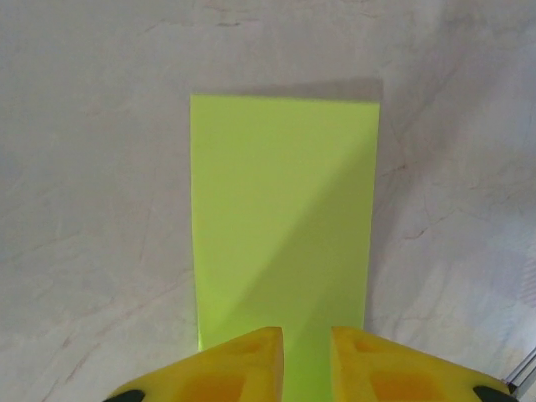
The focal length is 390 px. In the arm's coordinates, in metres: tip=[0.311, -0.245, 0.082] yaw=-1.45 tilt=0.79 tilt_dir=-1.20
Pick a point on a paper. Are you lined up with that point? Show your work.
Paper: pixel (283, 167)
Spot straight below the gripper: (178, 267)
Error right in the image ~ 0.047 m
Error up in the image ~ 0.029 m
Image right, in the arm's axes = (cos(yaw), sin(yaw)) = (cos(-1.45), sin(-1.45)) = (0.121, -0.993)
Image up, in the arm's axes = (-sin(yaw), cos(yaw)) = (0.993, 0.121)
Move = error right * image right + error up * image up = 0.047 * (0.121, -0.993) + 0.029 * (0.993, 0.121) = (0.034, -0.043) m
Goal = tip + move = (0.311, -0.245) + (0.034, -0.043) = (0.345, -0.288) m
Length of the move = sqrt(0.034**2 + (-0.043)**2) = 0.055 m
Lined up (within 0.02 m)? 0.055 >= 0.02, so no
